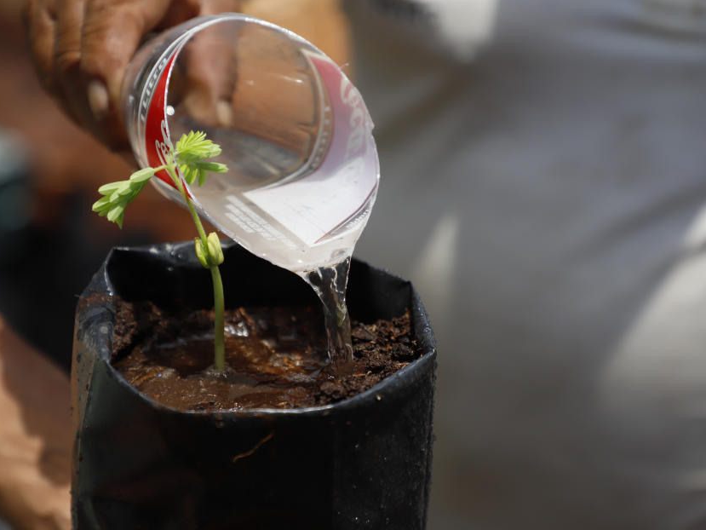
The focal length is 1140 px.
A grasp on the seedling seen at [190, 172] requires a jaw opening of about 4.1 cm.
Weighing the clear plastic cup seen at [260, 134] against the plant stem seen at [214, 270] for camera distance, the nearer is the plant stem.
The distance between the camera and the seedling seen at [190, 172] comes out to 39.6 cm.
The physical length of the plant stem seen at [214, 270] comes to roughly 7.5 cm.
The clear plastic cup seen at [260, 134] is approximately 11.3 cm in width.
